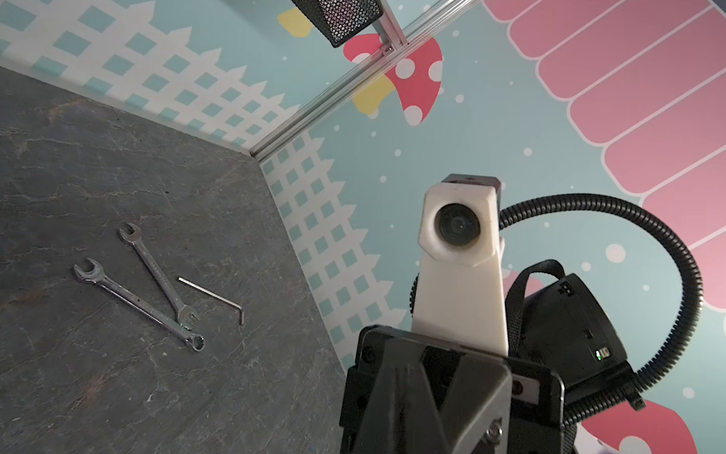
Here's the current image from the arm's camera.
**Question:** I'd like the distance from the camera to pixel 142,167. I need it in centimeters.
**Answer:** 55.1 centimeters.

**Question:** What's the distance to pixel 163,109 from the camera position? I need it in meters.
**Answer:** 0.660 meters.

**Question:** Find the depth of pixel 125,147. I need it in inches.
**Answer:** 21.3 inches.

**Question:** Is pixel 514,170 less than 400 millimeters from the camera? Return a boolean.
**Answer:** False

